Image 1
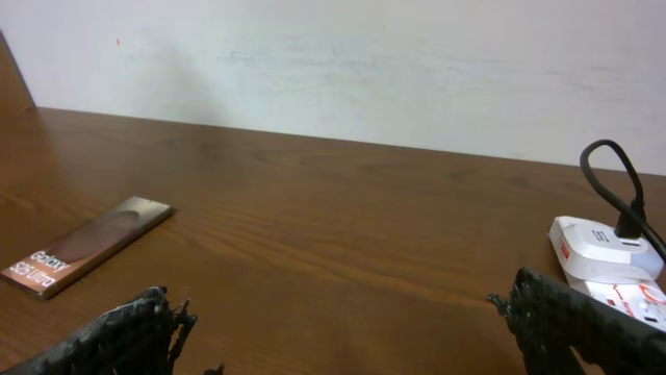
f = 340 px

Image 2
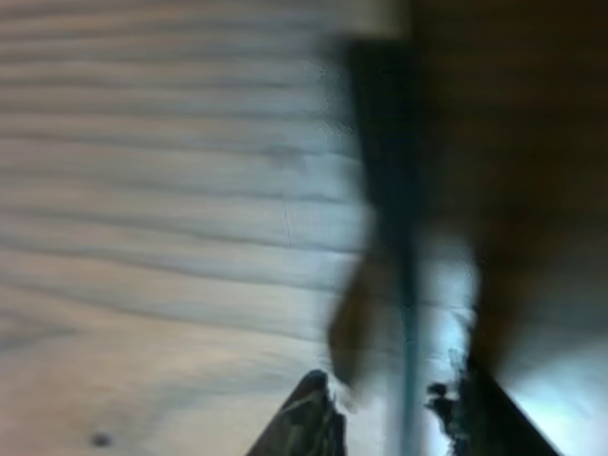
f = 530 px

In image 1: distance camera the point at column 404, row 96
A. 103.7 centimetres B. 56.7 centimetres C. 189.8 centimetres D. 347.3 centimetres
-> B
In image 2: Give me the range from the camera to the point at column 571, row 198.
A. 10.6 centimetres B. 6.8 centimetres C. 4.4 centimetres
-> B
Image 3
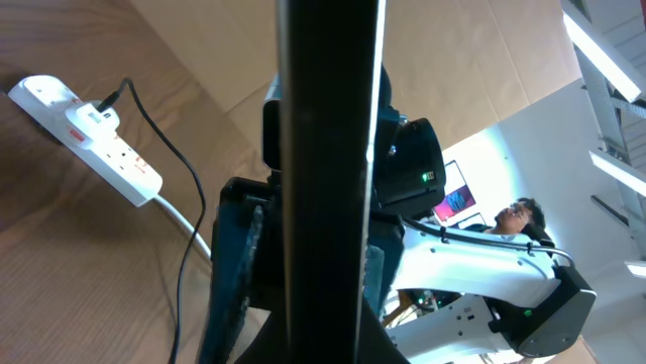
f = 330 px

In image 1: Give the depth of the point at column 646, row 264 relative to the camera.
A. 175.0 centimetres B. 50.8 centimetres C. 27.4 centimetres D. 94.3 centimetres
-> C
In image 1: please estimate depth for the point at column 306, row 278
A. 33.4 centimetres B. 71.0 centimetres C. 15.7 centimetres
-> A
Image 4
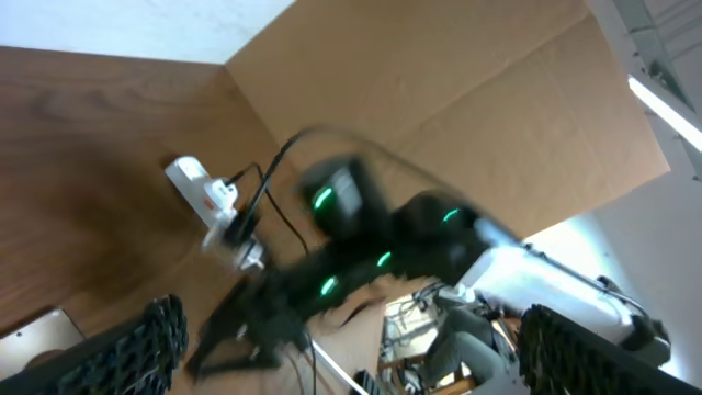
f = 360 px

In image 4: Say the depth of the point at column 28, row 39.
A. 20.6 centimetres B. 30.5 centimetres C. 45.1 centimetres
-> C
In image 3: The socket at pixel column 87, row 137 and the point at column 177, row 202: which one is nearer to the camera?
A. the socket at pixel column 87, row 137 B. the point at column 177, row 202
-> A
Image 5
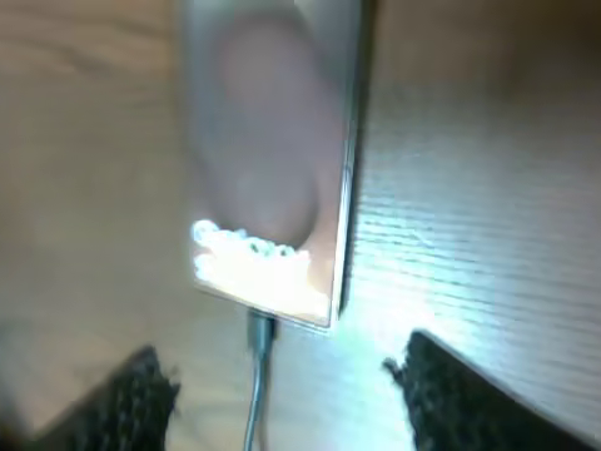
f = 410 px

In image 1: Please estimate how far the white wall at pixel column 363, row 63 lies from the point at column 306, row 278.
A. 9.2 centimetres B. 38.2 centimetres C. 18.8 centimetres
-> B
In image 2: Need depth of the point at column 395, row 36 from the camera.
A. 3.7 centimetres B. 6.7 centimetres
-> B
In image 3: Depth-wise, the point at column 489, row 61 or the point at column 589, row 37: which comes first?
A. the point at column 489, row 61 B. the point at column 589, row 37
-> A
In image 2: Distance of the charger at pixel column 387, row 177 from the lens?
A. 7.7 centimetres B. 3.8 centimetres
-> A
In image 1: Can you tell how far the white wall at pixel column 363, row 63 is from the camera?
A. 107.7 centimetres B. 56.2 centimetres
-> B
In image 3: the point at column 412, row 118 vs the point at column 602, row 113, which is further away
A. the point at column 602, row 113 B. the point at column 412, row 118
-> A
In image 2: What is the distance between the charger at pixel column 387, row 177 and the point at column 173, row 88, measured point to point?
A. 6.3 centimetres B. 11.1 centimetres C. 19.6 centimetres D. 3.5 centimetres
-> D
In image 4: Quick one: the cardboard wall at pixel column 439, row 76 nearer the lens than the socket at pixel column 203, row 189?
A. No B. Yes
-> A
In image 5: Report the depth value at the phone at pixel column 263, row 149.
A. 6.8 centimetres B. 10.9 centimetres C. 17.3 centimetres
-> C
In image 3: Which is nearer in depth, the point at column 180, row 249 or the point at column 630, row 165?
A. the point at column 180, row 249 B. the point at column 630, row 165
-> A
